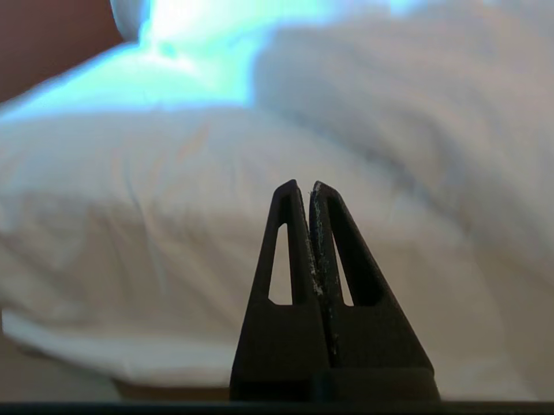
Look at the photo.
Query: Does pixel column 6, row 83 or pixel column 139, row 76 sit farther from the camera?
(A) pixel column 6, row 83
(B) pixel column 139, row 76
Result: A
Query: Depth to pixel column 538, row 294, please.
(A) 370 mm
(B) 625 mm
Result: A
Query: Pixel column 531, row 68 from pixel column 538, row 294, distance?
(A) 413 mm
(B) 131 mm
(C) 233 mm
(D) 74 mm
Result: C
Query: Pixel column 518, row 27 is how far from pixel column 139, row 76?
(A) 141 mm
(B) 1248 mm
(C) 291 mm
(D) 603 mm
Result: D
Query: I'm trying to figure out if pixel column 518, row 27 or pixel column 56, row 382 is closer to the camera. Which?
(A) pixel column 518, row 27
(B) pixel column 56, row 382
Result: A
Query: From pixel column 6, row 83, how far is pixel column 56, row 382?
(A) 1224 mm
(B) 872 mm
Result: A
